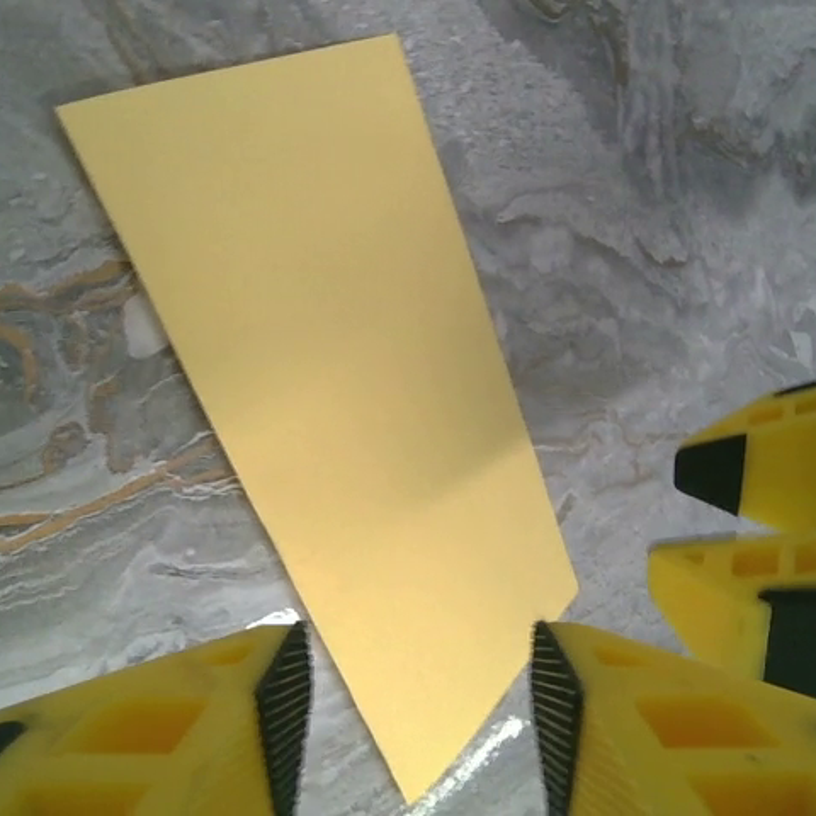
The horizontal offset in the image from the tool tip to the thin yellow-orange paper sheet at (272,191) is 1.4 inches to the left.
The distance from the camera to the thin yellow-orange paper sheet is 6.1 inches.
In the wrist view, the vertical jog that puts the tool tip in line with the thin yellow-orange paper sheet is 2.0 inches up.
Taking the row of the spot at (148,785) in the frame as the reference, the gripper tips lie above it.
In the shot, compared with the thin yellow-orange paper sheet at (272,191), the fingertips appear lower.
